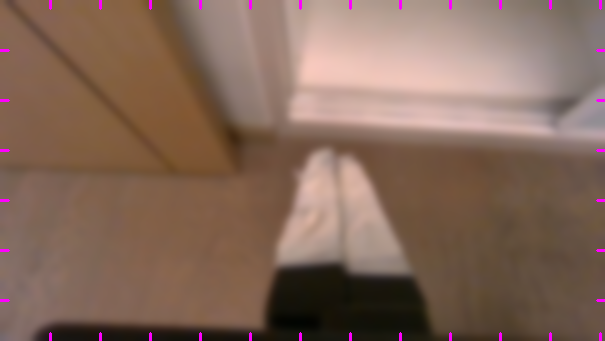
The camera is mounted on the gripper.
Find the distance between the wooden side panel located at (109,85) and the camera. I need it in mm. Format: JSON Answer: {"value_mm": 460}
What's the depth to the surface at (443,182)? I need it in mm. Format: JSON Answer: {"value_mm": 765}
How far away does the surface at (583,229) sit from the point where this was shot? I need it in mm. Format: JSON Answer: {"value_mm": 707}
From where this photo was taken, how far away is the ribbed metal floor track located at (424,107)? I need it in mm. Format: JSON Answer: {"value_mm": 772}
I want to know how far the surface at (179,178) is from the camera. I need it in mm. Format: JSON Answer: {"value_mm": 785}
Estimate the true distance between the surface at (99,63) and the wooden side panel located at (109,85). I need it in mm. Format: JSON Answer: {"value_mm": 47}
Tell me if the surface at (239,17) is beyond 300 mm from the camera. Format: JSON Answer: {"value": true}
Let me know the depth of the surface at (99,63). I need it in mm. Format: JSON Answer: {"value_mm": 419}
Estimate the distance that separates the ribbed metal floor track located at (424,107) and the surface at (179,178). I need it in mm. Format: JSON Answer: {"value_mm": 652}
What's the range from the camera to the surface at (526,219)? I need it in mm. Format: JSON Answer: {"value_mm": 720}
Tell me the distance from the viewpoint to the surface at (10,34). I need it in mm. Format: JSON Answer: {"value_mm": 379}
